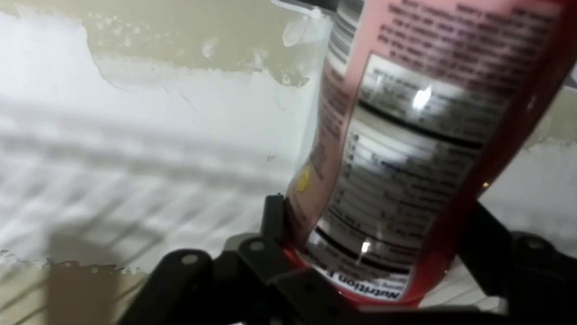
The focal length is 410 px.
Camera distance of the red container at (415, 125) (centimetres)?

Approximately 10.1 centimetres.

Which is the more faraway one, the surface at (28, 254) or the surface at (524, 167)?

The surface at (524, 167).

closer one? the surface at (507, 223) / the surface at (314, 235)

The surface at (314, 235).

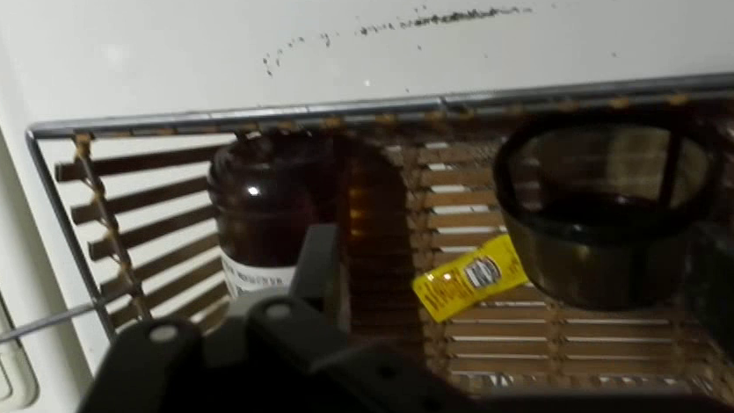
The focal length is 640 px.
Camera distance of the dark cup at (605, 242) (centimetres)?

Approximately 25.1 centimetres.

Which is the more faraway one, the surface at (151, 334) or the yellow packet at (472, 277)?

The yellow packet at (472, 277).

closer one? the surface at (577, 171) / the surface at (492, 280)

The surface at (577, 171).

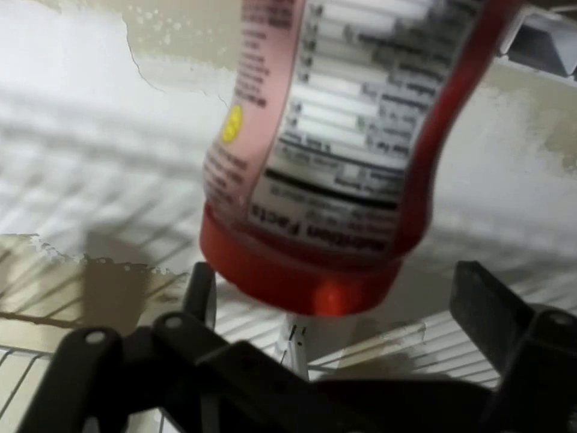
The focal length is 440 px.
Camera distance of the surface at (543, 136) (centimetres)?

Approximately 40.7 centimetres.

Which is the more faraway one, the surface at (468, 313) or the surface at (455, 91)?

The surface at (468, 313).

closer one? the surface at (112, 345) / the surface at (295, 332)

The surface at (112, 345).

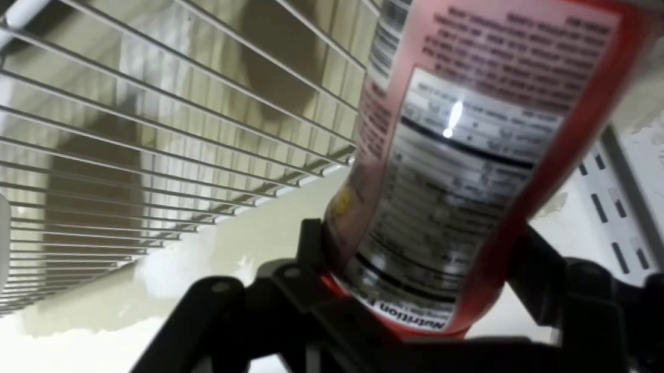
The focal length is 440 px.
Camera distance of the surface at (566, 186) (centimetres)?

Approximately 29.2 centimetres.

Which is the more faraway one, the red container at (462, 152) or the surface at (273, 219)?

The surface at (273, 219).

